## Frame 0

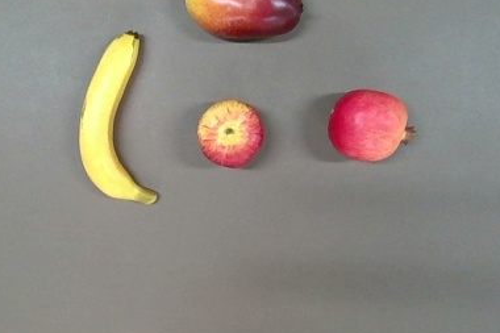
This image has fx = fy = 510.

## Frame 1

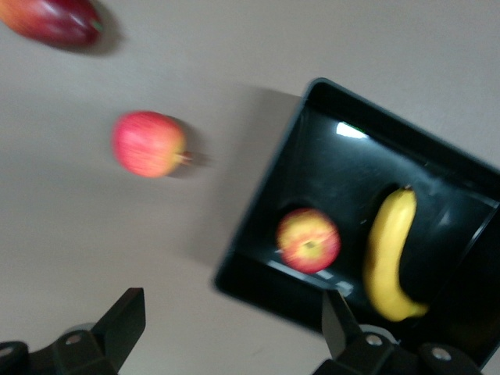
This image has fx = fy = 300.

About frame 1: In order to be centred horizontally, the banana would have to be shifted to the left.
